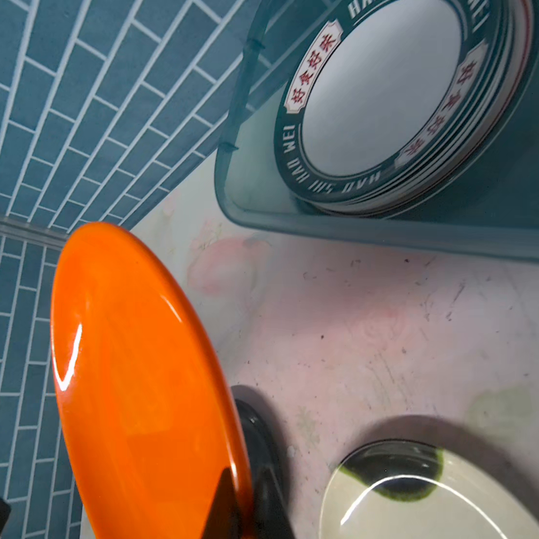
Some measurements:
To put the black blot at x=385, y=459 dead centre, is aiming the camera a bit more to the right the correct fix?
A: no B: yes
B

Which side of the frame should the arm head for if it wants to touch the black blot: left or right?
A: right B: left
A

